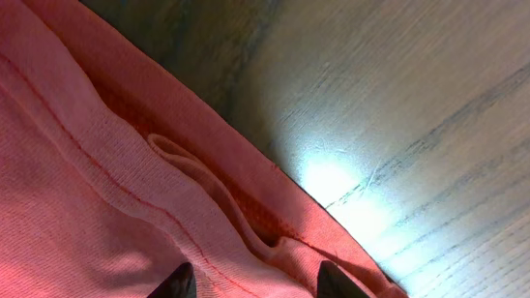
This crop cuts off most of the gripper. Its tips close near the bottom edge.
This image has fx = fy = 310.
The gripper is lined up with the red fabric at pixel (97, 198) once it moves 4.3 cm left and 2.9 cm up.
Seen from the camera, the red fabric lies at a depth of 8.6 cm.
